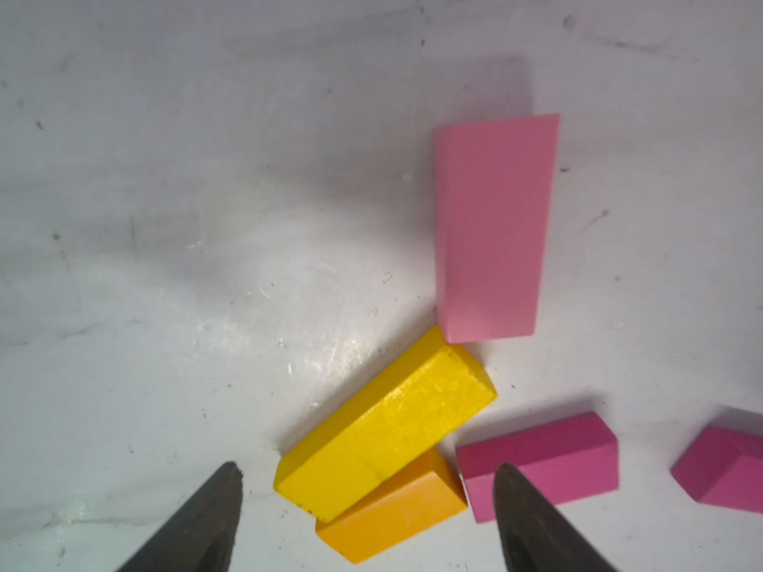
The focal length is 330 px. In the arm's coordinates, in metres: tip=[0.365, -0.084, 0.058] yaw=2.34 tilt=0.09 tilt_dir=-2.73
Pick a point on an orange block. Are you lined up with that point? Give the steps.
Orange block: at (420, 496)
Going straight down, the gripper lands at: (370, 417)
Error right in the image ≈ 0.020 m
Error up in the image ≈ -0.038 m
Image right, in the arm's axes = (cos(yaw), sin(yaw)) = (cos(2.34), sin(2.34)) = (-0.696, 0.718)
Image up, in the arm's axes = (-sin(yaw), cos(yaw)) = (-0.718, -0.696)
Move = error right × image right + error up × image up = 0.020 × (-0.696, 0.718) + (-0.038) × (-0.718, -0.696) = (0.013, 0.041) m
Target = tip + move = (0.365, -0.084) + (0.013, 0.041) = (0.378, -0.043) m
Distance to move = √(0.013² + 0.041²) = 0.043 m
Lined up (within 0.02 m)? 0.043 ≥ 0.02, so no
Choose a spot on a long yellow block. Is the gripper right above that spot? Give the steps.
Long yellow block: at (434, 387)
Going straight down, the gripper lands at: (370, 417)
Error right in the image ≈ 0.022 m
Error up in the image ≈ 0.012 m
Image right, in the arm's axes = (cos(yaw), sin(yaw)) = (cos(2.34), sin(2.34)) = (-0.696, 0.718)
Image up, in the arm's axes = (-sin(yaw), cos(yaw)) = (-0.718, -0.696)
Move = error right × image right + error up × image up = 0.022 × (-0.696, 0.718) + 0.012 × (-0.718, -0.696) = (-0.024, 0.007) m
Target = tip + move = (0.365, -0.084) + (-0.024, 0.007) = (0.341, -0.077) m
Distance to move = √((-0.024)² + 0.007²) = 0.025 m
Lined up (within 0.02 m)? 0.025 ≥ 0.02, so no
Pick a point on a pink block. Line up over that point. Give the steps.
Pink block: at (493, 157)
Going straight down, the gripper lands at: (370, 417)
Error right in the image ≈ 0.032 m
Error up in the image ≈ 0.080 m
Image right, in the arm's axes = (cos(yaw), sin(yaw)) = (cos(2.34), sin(2.34)) = (-0.696, 0.718)
Image up, in the arm's axes = (-sin(yaw), cos(yaw)) = (-0.718, -0.696)
Move = error right × image right + error up × image up = 0.032 × (-0.696, 0.718) + 0.080 × (-0.718, -0.696) = (-0.080, -0.033) m
Target = tip + move = (0.365, -0.084) + (-0.080, -0.033) = (0.285, -0.117) m
Distance to move = √((-0.080)² + (-0.033)²) = 0.087 m
Lined up already (within 0.02 m)? 0.087 ≥ 0.02, so no
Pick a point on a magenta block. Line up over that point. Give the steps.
Magenta block: at (741, 471)
Going straight down, the gripper lands at: (370, 417)
Error right in the image ≈ 0.147 m
Error up in the image ≈ -0.029 m
Image right, in the arm's axes = (cos(yaw), sin(yaw)) = (cos(2.34), sin(2.34)) = (-0.696, 0.718)
Image up, in the arm's axes = (-sin(yaw), cos(yaw)) = (-0.718, -0.696)
Move = error right × image right + error up × image up = 0.147 × (-0.696, 0.718) + (-0.029) × (-0.718, -0.696) = (-0.081, 0.126) m
Target = tip + move = (0.365, -0.084) + (-0.081, 0.126) = (0.284, 0.042) m
Distance to move = √((-0.081)² + 0.126²) = 0.150 m
Lined up already (within 0.02 m)? 0.150 ≥ 0.02, so no
